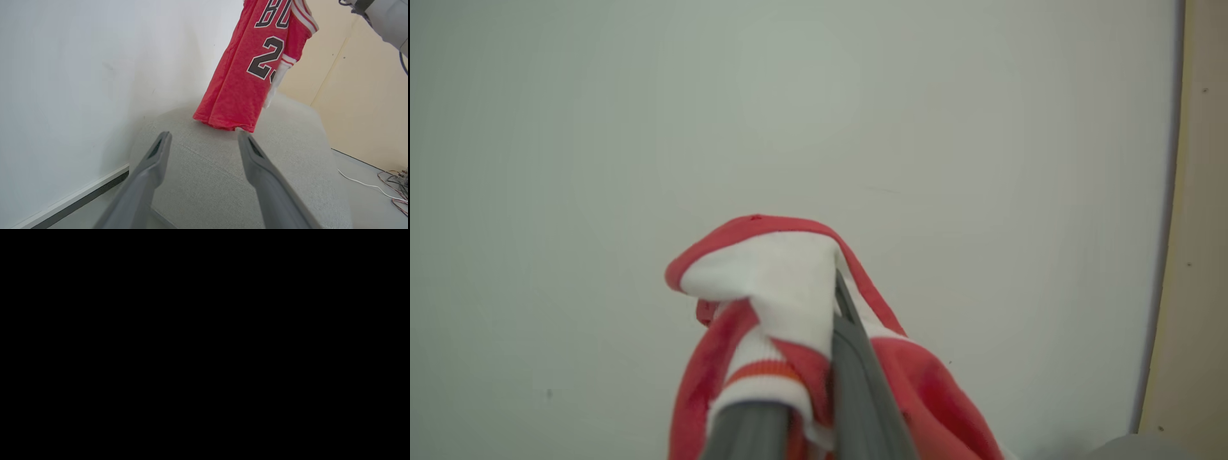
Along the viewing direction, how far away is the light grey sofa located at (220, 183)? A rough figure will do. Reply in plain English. It's roughly 13 in from the lens.
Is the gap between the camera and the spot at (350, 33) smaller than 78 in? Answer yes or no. Yes
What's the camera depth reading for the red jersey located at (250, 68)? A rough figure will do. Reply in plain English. Around 15 in.
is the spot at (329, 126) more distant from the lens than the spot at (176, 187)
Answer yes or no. Yes
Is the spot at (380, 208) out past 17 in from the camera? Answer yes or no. Yes
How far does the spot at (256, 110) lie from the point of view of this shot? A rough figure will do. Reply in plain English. 15 in from the camera.
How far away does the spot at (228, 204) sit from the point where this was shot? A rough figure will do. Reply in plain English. The camera is 13 in from the spot at (228, 204).
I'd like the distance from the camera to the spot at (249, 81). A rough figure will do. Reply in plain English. 15 in or so.
